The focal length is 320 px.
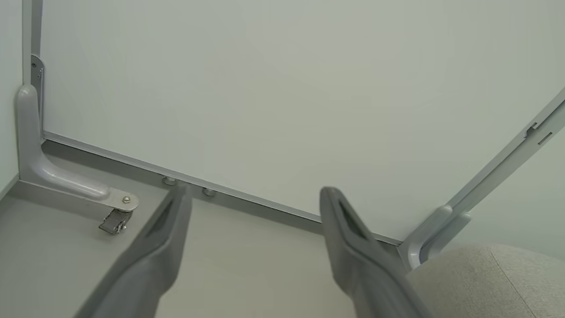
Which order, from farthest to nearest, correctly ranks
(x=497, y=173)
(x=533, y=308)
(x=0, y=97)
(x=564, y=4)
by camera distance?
(x=497, y=173) → (x=564, y=4) → (x=533, y=308) → (x=0, y=97)

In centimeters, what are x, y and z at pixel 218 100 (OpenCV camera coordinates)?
(-12.2, -11.3, 61.0)

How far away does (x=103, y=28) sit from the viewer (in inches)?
20.11

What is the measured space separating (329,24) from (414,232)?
0.60m

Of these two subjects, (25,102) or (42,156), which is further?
(42,156)

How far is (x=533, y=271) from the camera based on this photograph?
0.51 meters

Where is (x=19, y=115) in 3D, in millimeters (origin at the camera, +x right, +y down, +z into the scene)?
(-395, -68, 433)

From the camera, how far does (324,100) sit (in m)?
0.64

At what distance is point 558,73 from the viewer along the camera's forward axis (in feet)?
2.17

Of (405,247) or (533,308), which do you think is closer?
(533,308)

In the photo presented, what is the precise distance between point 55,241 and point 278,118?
1.584 ft

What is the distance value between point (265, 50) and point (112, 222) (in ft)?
1.38

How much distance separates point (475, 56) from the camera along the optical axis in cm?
61.9

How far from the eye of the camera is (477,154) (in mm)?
753

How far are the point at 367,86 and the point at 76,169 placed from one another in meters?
0.65

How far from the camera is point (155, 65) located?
1.823 feet

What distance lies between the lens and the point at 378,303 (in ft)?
0.22

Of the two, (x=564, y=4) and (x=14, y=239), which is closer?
(x=14, y=239)

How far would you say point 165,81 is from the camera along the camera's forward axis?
57.4 centimetres

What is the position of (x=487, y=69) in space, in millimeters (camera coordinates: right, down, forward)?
(383, -167, 638)

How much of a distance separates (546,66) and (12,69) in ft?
2.98

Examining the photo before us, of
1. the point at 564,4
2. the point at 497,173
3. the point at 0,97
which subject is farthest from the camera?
the point at 497,173

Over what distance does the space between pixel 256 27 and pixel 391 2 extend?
22.2 centimetres
